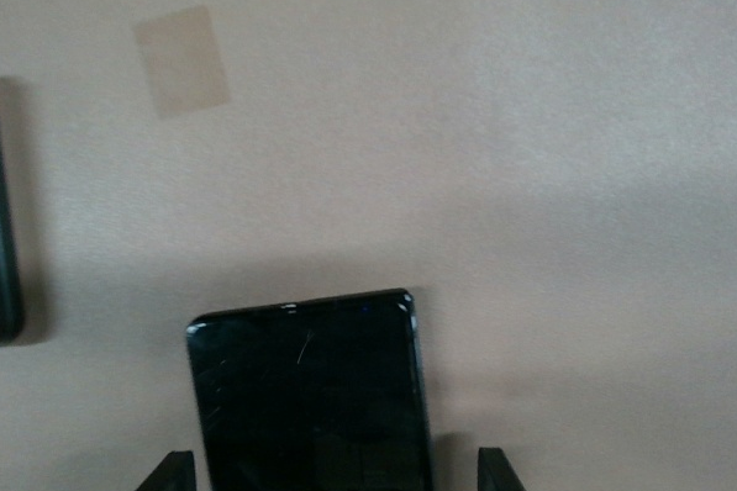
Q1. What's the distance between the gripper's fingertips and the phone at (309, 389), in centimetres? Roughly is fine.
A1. Distance from the claw tips to the phone at (309, 389) is estimated at 4 cm.

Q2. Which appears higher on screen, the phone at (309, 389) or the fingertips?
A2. In the 2D image, the phone at (309, 389) appears higher than the fingertips.

